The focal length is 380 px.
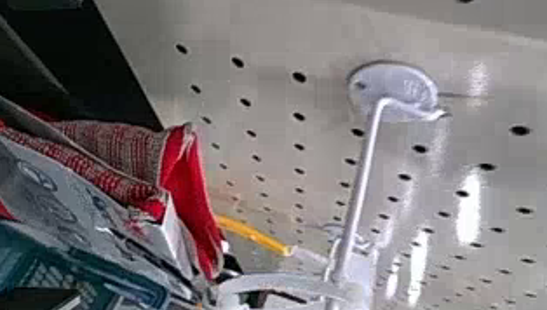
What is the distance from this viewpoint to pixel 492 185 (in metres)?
0.180

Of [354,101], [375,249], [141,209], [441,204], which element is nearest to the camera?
[141,209]

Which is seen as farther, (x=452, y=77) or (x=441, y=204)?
(x=441, y=204)

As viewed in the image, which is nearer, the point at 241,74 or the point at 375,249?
the point at 241,74

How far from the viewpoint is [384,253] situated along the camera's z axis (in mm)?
311

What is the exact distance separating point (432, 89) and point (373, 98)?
2.3cm

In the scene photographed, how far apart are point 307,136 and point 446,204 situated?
0.282ft

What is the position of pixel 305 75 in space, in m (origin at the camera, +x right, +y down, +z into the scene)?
(0.014, -0.034, 0.160)

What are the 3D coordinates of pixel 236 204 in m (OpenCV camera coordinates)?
(-0.034, 0.044, 0.339)

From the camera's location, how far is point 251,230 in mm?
306

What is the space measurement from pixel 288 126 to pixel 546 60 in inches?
4.46

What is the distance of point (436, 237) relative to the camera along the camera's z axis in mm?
250

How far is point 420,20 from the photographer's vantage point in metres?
0.120

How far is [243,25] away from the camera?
0.147 meters

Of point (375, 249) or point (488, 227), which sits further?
point (375, 249)

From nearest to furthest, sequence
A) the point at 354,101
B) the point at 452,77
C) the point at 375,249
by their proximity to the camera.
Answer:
the point at 452,77, the point at 354,101, the point at 375,249

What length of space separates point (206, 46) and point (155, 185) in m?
0.086

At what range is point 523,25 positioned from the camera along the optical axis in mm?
115

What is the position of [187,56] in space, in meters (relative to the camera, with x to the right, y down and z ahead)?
(-0.041, -0.047, 0.177)

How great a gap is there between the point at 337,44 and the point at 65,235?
0.133 m

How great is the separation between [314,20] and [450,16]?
4.4cm

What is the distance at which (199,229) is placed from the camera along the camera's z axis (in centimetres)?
12.6

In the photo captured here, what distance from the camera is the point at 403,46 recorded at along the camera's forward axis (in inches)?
5.11
